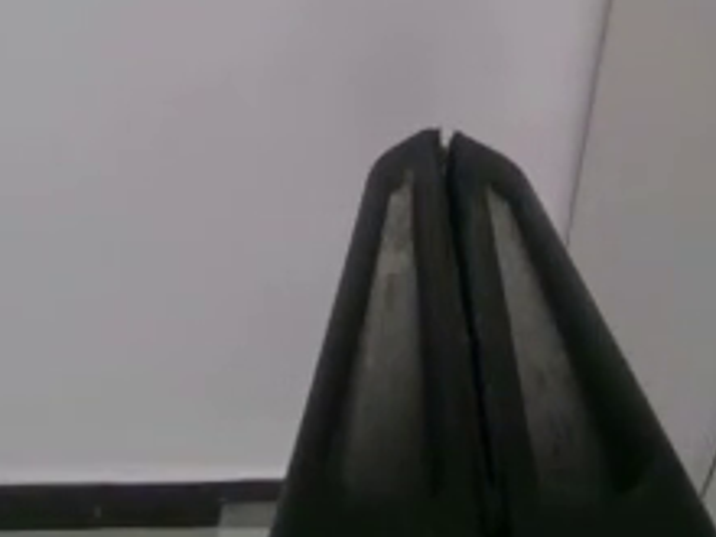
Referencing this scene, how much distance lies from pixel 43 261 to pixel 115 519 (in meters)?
0.329

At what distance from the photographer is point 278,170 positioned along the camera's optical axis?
72.2cm

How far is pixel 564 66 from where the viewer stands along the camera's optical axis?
2.193 ft

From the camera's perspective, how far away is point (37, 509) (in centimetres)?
98.9

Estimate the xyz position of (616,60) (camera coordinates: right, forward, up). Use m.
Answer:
(0.150, 0.618, 0.122)

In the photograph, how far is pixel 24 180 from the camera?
72.3cm

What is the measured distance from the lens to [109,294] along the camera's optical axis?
806mm

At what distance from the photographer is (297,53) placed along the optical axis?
2.149 ft

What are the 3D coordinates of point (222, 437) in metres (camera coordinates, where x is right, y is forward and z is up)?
(-0.118, 0.939, -0.145)

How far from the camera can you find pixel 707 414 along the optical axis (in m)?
0.496

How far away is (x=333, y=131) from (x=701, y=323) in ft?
0.949

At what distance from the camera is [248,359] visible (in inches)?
34.04

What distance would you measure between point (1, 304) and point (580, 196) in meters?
0.436

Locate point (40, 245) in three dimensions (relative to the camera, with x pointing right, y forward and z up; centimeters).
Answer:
(-22.8, 76.7, 1.8)

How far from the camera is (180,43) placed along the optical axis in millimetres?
650
